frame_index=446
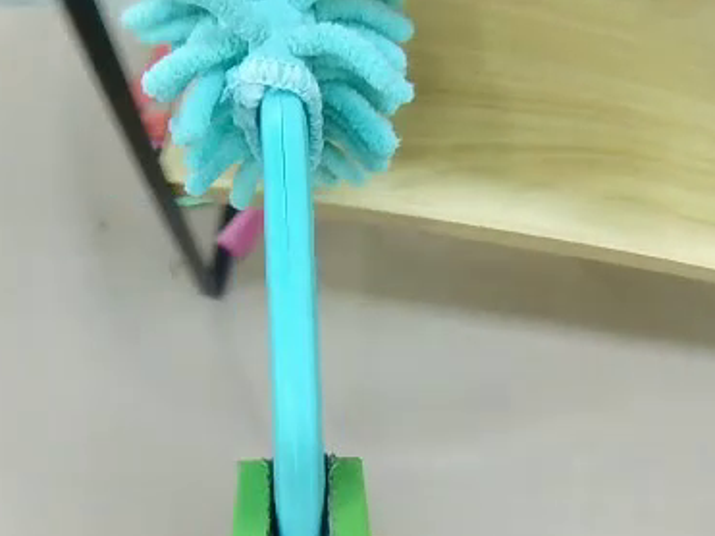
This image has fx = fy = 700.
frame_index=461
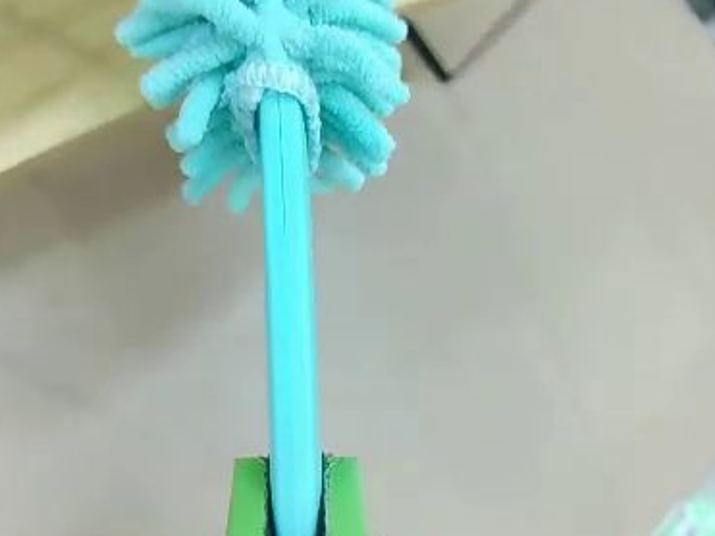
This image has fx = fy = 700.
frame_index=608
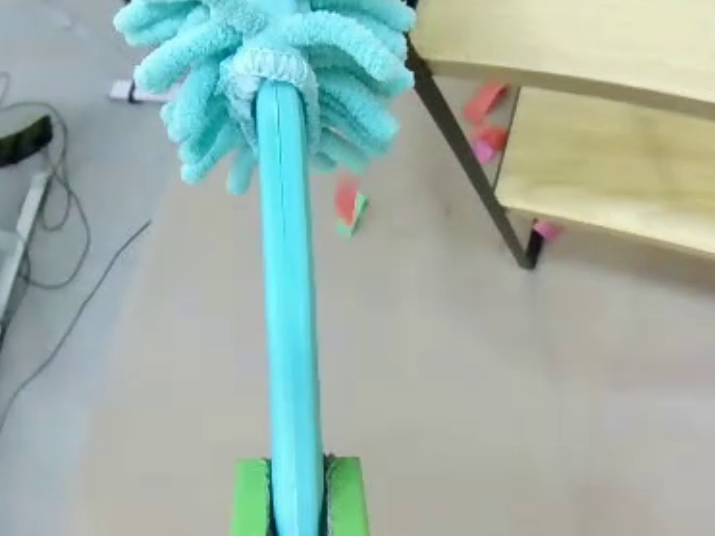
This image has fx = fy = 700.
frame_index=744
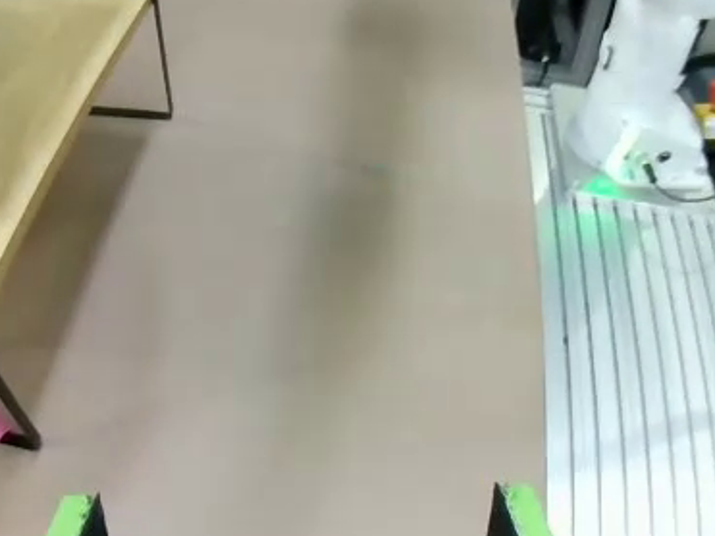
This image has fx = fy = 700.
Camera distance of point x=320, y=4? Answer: The estimated depth of point x=320, y=4 from the camera is 91.1 centimeters.
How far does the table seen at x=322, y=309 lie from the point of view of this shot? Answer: Along the camera's viewing axis, the table seen at x=322, y=309 is 60.0 centimeters out.
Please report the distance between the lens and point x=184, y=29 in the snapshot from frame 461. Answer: Point x=184, y=29 in the snapshot from frame 461 appears at a camera distance of 14.5 centimeters.
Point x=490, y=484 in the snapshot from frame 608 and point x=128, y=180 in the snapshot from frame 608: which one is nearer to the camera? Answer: Checking point x=490, y=484 in the snapshot from frame 608 against point x=128, y=180 in the snapshot from frame 608, the one with less depth is point x=490, y=484 in the snapshot from frame 608.
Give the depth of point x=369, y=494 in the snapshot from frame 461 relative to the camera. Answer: The estimated depth of point x=369, y=494 in the snapshot from frame 461 from the camera is 42.3 centimeters.
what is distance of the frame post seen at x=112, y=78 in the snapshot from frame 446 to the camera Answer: The frame post seen at x=112, y=78 in the snapshot from frame 446 sits 19.0 centimeters from the camera.
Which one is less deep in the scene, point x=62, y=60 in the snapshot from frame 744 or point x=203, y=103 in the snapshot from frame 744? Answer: Between point x=203, y=103 in the snapshot from frame 744 and point x=62, y=60 in the snapshot from frame 744, the nearer to the camera turns out to be point x=62, y=60 in the snapshot from frame 744.
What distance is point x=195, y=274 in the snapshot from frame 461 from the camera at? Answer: The estimated depth of point x=195, y=274 in the snapshot from frame 461 from the camera is 42.4 centimeters.
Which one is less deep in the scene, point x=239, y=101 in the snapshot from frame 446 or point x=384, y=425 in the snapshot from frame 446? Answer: Of point x=239, y=101 in the snapshot from frame 446 and point x=384, y=425 in the snapshot from frame 446, the camera is closer to point x=239, y=101 in the snapshot from frame 446.
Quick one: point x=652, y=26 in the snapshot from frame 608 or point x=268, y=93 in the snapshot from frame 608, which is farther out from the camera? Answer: Between point x=652, y=26 in the snapshot from frame 608 and point x=268, y=93 in the snapshot from frame 608, the one that lies farther from the camera is point x=652, y=26 in the snapshot from frame 608.
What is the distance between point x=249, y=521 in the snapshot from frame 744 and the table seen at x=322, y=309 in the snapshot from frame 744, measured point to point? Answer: From point x=249, y=521 in the snapshot from frame 744 to the table seen at x=322, y=309 in the snapshot from frame 744 it is 19.7 centimeters.
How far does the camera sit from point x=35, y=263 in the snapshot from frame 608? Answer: The distance between the lens and point x=35, y=263 in the snapshot from frame 608 is 198.1 centimeters.
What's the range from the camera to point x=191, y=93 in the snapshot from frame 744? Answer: The camera sees point x=191, y=93 in the snapshot from frame 744 at a depth of 77.3 centimeters.
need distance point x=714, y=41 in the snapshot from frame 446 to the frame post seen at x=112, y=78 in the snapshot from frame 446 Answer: The actual distance between point x=714, y=41 in the snapshot from frame 446 and the frame post seen at x=112, y=78 in the snapshot from frame 446 is close to 27.6 centimeters.
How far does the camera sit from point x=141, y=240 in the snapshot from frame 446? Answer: Point x=141, y=240 in the snapshot from frame 446 lies at roughly 42.4 centimeters from the camera.
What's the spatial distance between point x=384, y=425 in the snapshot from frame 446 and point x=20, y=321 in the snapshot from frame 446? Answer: A straight line from point x=384, y=425 in the snapshot from frame 446 to point x=20, y=321 in the snapshot from frame 446 would be 23.4 centimeters long.
